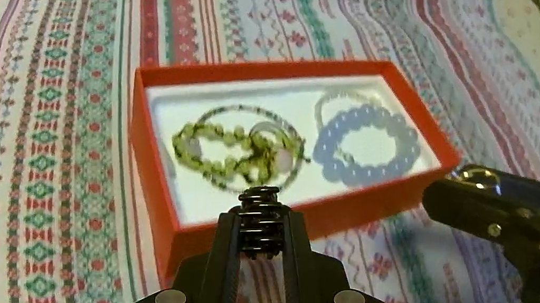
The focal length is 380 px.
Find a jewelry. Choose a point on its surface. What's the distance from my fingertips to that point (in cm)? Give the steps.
Where the fingertips would meet: pixel (264, 212), depth ≈ 13.1 cm
Jewelry: pixel (275, 157), depth ≈ 20.8 cm
Ahead = object depth - fingertip depth = 20.8 - 13.1 = 7.7 cm
Right of the fingertips ≈ 0.6 cm
Down from the fingertips ≈ -1.1 cm
Distance = √(ahead² + right² + down²) = √(7.7² + 0.6² + (-1.1)²) = 7.8 cm
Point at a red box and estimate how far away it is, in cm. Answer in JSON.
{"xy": [343, 211], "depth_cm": 20.4}
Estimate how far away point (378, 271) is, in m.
0.22
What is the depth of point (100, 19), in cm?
28.6
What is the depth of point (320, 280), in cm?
8.5
